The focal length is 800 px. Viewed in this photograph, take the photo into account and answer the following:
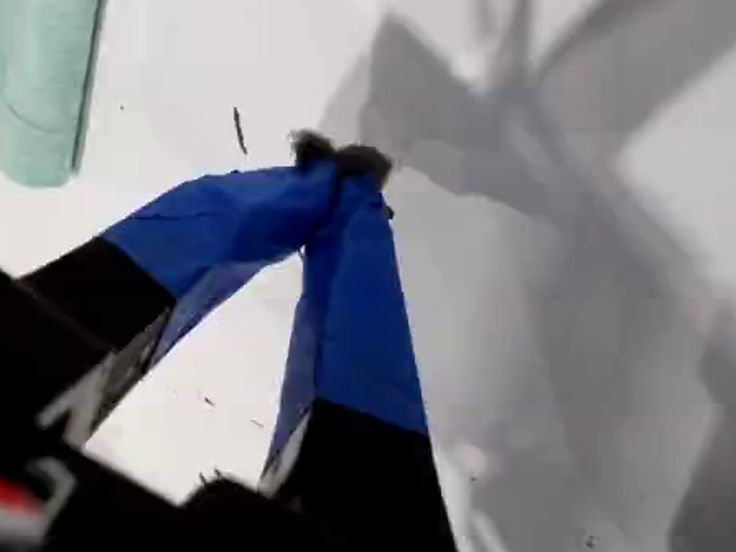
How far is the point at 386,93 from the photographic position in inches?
6.35

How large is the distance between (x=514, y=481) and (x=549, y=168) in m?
0.070

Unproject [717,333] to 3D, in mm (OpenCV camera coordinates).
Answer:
(57, 9, 138)

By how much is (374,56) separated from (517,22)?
1.25 inches

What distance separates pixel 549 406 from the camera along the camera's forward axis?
16.5 cm

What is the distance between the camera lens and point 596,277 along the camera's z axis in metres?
0.148

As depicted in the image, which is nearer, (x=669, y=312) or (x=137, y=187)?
(x=669, y=312)

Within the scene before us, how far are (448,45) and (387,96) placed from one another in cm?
1.8

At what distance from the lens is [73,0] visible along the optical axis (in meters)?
0.210

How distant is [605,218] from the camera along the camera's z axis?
0.143 m

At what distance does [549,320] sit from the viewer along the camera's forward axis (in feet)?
0.516

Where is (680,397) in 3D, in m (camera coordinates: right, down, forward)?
(0.054, 0.021, 0.146)

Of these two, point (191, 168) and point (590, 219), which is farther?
point (191, 168)

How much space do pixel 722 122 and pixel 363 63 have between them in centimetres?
6.8

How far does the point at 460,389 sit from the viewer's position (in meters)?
0.178

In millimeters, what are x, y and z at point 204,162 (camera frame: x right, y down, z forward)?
(-42, -29, 203)

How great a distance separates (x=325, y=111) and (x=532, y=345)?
0.065 m

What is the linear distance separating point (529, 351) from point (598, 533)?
39mm

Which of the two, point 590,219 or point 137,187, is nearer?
point 590,219

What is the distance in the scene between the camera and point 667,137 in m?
0.131

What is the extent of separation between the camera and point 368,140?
6.62 inches
